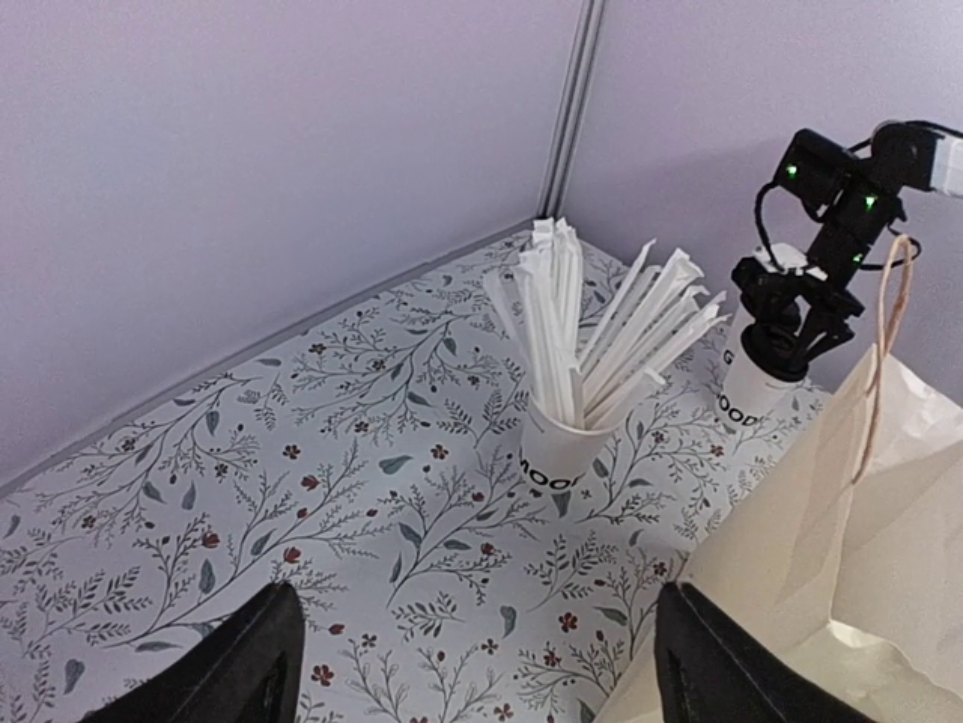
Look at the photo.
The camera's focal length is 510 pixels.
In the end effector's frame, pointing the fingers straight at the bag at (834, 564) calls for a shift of 128 mm right and 42 mm down.
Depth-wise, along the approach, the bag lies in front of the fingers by 35 mm.
